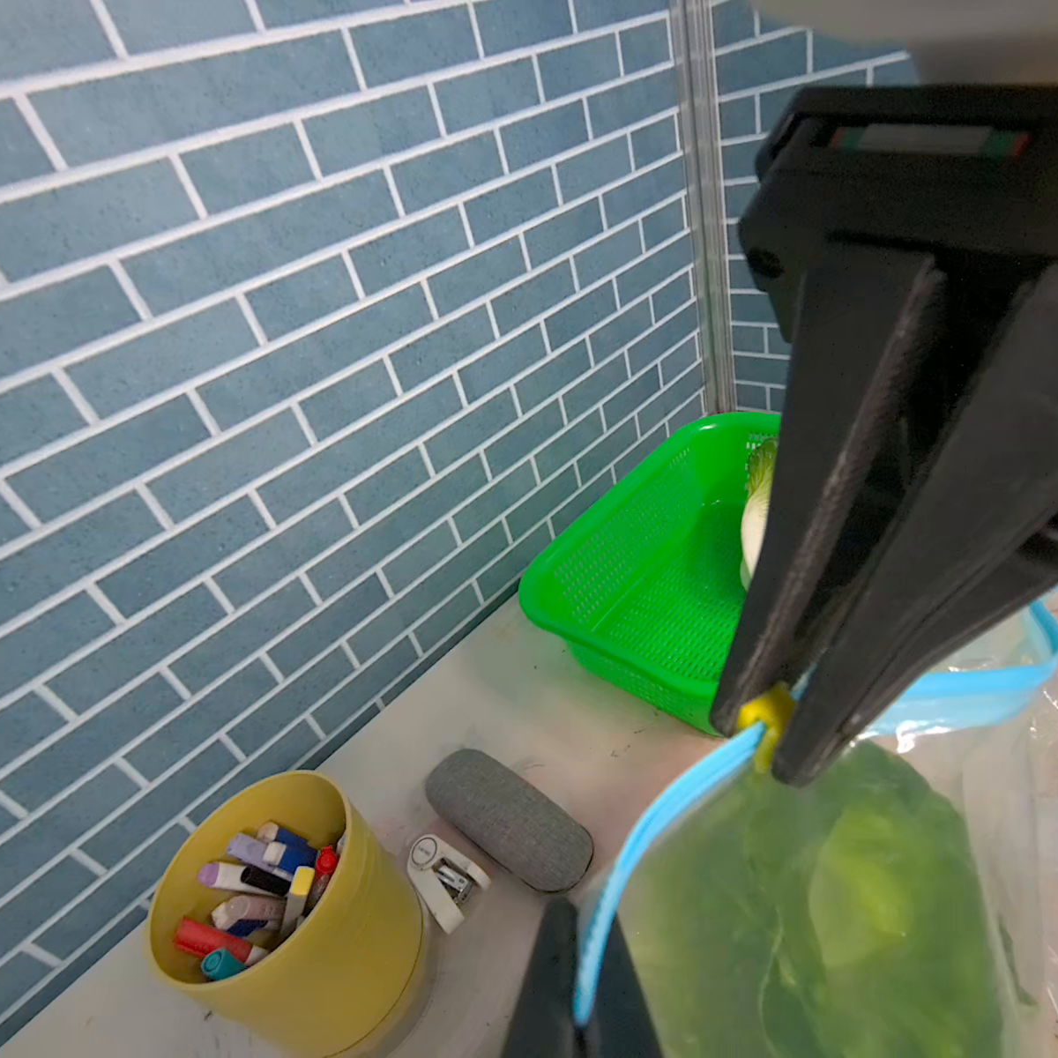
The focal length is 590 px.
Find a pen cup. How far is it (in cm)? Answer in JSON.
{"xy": [324, 997], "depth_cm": 32.5}
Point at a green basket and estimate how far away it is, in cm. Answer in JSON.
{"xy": [635, 589], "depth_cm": 66.2}
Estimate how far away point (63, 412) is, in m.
0.384
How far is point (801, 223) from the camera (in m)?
0.098
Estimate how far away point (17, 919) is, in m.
0.440
